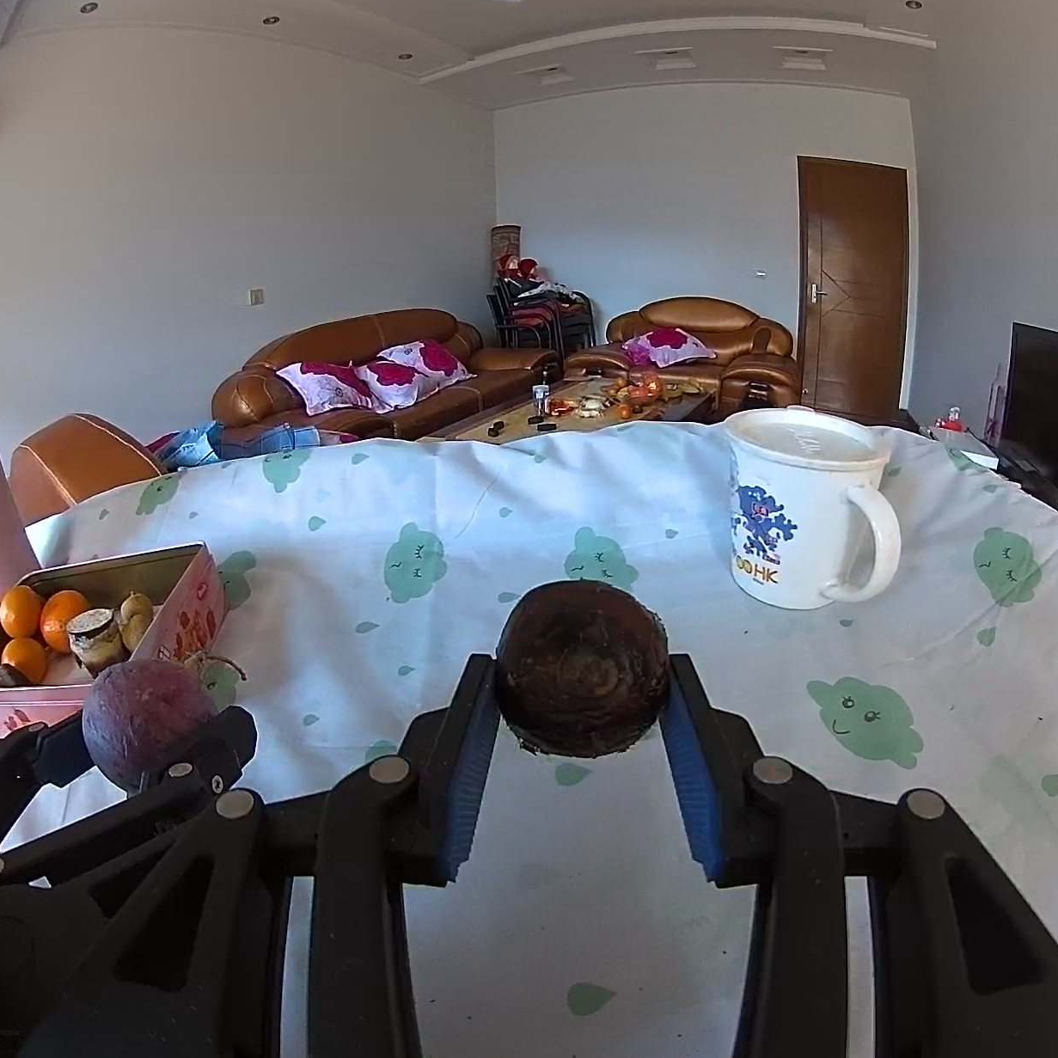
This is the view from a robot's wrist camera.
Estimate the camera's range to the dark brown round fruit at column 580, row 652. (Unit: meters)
0.109 m
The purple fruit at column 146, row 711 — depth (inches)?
4.2 in
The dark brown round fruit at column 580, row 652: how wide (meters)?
0.036 m
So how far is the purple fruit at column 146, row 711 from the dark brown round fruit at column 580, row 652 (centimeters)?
12.5 cm
